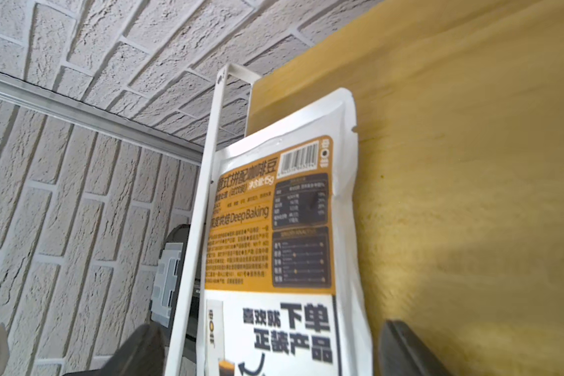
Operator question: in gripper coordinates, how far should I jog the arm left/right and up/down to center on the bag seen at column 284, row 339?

right 0.3 cm / down 2.3 cm

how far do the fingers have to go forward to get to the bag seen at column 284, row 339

1.8 cm

